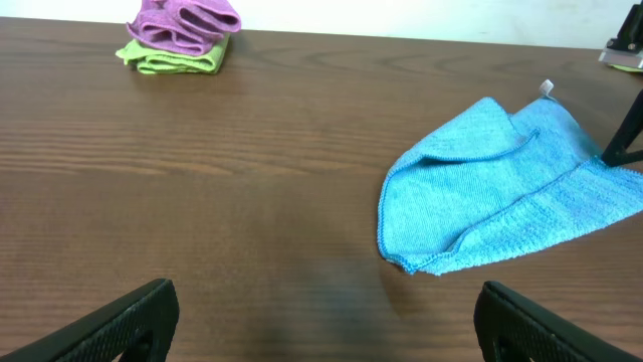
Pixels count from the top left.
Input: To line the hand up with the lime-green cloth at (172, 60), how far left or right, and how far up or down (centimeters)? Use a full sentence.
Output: To aim the arm at the lime-green cloth at (172, 60), jog it 19.4 cm to the left and 2.8 cm up.
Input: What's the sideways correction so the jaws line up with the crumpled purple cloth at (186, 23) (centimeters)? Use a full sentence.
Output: Lining my fingers up with the crumpled purple cloth at (186, 23) takes a sideways move of 16.6 cm to the left.
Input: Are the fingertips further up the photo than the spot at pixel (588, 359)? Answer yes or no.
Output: Yes.
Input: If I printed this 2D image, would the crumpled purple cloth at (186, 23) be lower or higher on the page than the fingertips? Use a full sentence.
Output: In the 2D image, the crumpled purple cloth at (186, 23) appears higher than the fingertips.
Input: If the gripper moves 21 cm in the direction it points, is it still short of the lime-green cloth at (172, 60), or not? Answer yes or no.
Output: Yes
